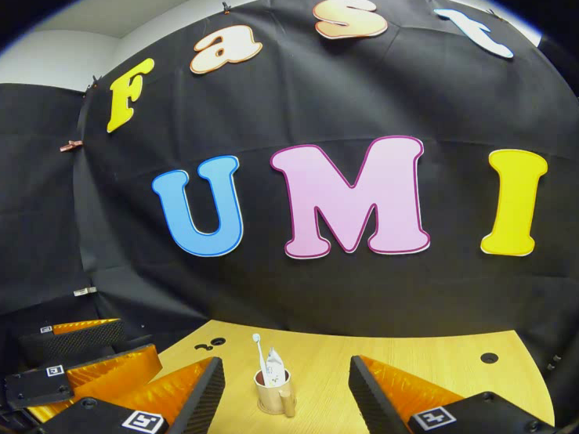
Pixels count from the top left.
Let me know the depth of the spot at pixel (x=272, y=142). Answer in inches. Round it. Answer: 24
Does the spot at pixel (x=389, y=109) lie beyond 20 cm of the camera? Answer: Yes
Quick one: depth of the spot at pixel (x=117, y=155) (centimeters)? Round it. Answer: 76
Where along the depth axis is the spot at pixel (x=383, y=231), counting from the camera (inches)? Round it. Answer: 22
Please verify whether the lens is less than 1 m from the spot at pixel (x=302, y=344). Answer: Yes
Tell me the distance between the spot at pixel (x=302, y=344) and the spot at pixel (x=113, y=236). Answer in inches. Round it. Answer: 34
